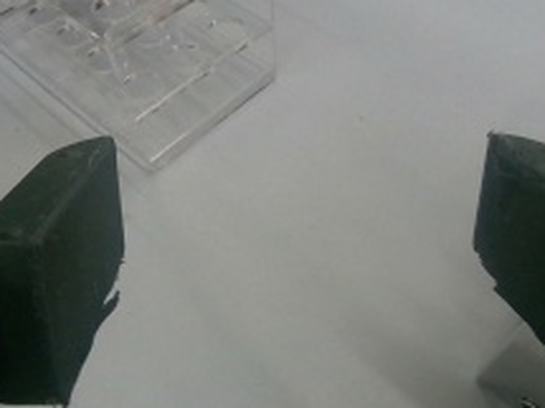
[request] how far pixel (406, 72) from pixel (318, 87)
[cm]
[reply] 4.5 centimetres
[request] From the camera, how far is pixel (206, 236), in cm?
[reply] 22.1 centimetres
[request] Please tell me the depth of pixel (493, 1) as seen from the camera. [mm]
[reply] 297 millimetres
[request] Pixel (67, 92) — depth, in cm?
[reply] 26.8 centimetres
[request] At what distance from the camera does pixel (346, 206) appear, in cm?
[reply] 22.6 centimetres
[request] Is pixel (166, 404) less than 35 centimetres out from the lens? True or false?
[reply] true
